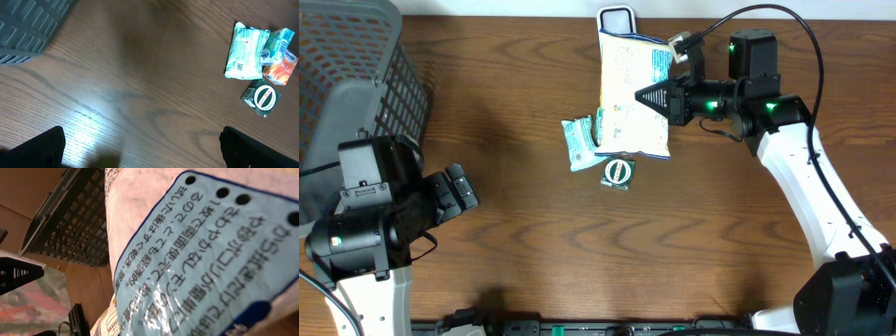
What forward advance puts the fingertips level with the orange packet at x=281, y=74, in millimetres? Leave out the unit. 253
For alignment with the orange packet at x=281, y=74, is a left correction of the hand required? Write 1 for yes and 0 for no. 0
